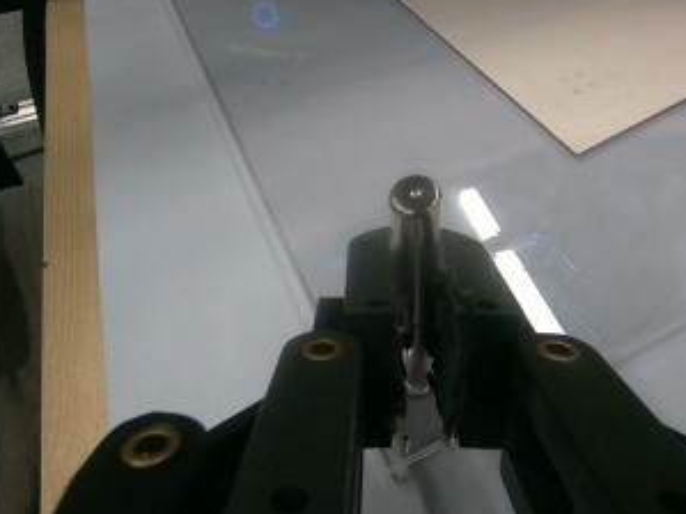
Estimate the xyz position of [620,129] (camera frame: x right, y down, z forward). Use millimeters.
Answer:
(91, -42, 158)

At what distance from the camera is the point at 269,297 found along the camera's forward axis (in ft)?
0.453

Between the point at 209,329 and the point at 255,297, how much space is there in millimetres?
15

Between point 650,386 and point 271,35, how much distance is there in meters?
0.181

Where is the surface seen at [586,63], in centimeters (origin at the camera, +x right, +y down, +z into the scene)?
(8.9, -7.1, 17.6)

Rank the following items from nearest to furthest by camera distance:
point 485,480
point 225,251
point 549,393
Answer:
point 549,393 → point 485,480 → point 225,251

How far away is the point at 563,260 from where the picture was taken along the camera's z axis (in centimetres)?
13.6

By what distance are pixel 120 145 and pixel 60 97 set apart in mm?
50

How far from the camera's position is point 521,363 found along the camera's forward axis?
0.071 m

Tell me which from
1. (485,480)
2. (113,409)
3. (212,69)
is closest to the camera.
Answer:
(485,480)

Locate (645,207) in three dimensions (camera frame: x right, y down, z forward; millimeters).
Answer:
(89, -14, 142)

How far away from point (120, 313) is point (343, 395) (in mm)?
99

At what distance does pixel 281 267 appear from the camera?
0.143 meters

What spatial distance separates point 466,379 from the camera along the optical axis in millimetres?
78

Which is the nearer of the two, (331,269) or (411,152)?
(331,269)

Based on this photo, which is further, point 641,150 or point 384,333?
point 641,150

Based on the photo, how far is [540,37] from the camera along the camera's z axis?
0.609 ft

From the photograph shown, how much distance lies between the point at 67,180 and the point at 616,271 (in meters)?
0.177

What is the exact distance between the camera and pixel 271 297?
0.138m

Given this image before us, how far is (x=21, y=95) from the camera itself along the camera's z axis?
1163mm

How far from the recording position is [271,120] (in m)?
0.177

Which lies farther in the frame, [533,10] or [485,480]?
[533,10]
